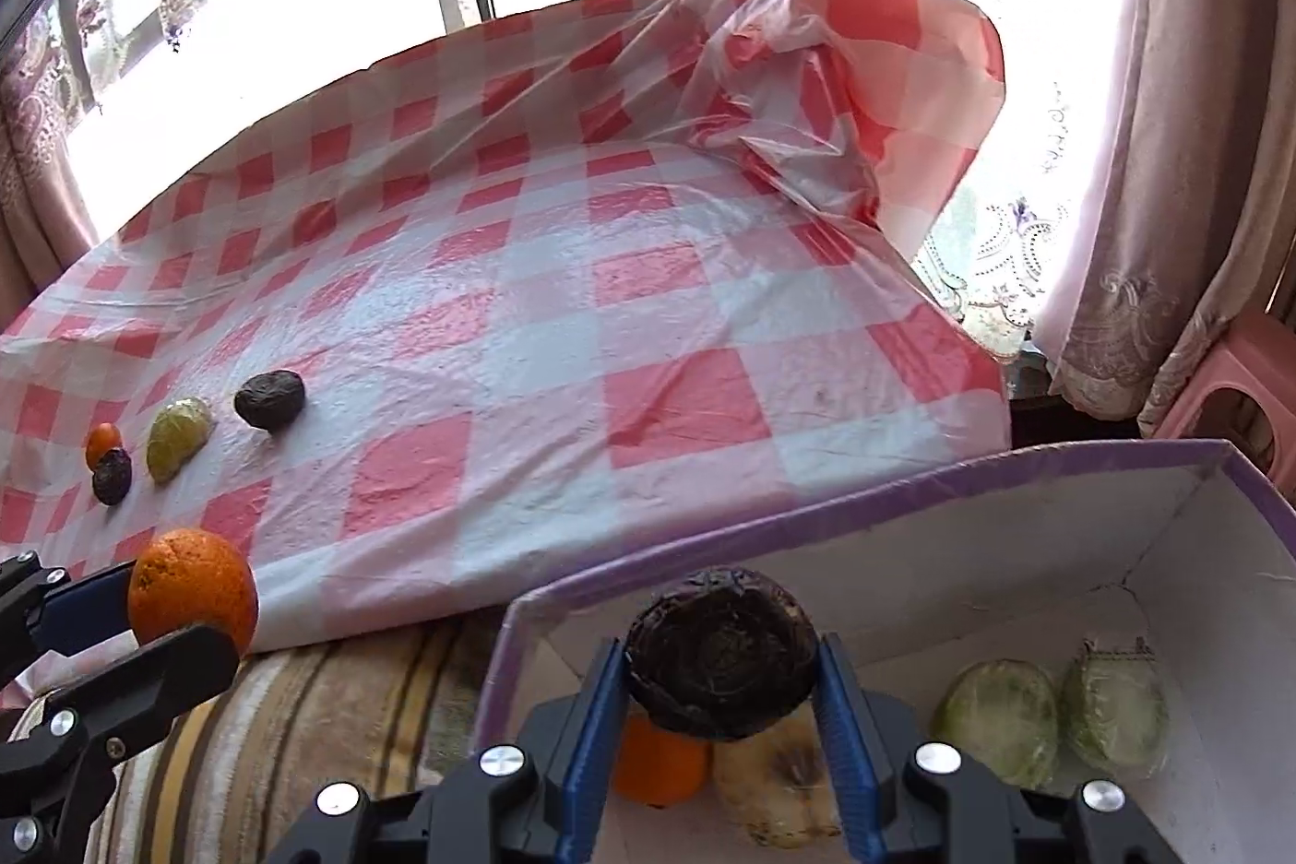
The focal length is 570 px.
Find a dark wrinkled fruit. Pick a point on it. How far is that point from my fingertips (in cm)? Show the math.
Where the fingertips would meet: pixel (727, 670), depth ≈ 12.9 cm
Dark wrinkled fruit: pixel (723, 656), depth ≈ 11.0 cm
Forward = object depth − fingertip depth = 11.0 − 12.9 = -1.9 cm
Right of the fingertips ≈ -0.1 cm
Down from the fingertips ≈ -0.8 cm
Distance = √(forward² + right² + down²) = √((-1.9)² + (-0.1)² + (-0.8)²) = 2.1 cm
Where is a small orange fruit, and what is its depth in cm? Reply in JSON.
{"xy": [661, 770], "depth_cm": 20.0}
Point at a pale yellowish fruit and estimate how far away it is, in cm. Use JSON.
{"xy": [781, 798], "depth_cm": 19.3}
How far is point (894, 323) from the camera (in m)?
0.230
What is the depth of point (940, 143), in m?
0.282
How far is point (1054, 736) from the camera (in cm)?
19.5
